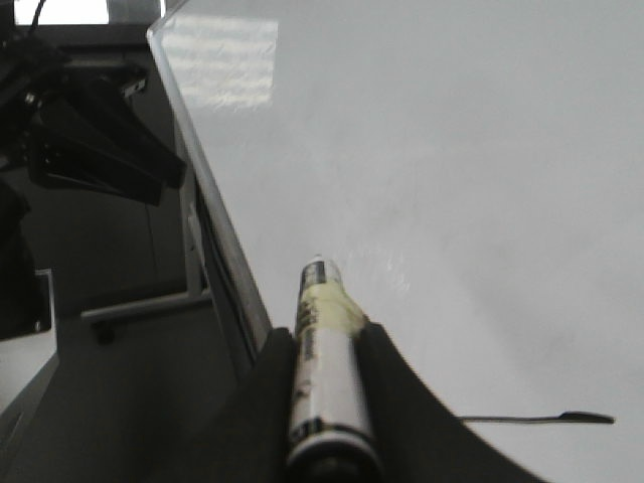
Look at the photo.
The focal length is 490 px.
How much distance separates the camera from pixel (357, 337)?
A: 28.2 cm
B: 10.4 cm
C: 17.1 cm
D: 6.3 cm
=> B
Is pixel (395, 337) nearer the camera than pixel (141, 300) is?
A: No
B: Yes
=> B
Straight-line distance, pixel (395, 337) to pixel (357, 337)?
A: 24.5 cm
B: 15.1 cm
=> A
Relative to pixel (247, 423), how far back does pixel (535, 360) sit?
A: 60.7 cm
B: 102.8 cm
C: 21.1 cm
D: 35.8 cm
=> C
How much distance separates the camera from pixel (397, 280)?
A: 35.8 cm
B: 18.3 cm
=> A
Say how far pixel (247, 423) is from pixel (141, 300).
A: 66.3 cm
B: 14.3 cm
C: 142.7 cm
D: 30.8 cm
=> C
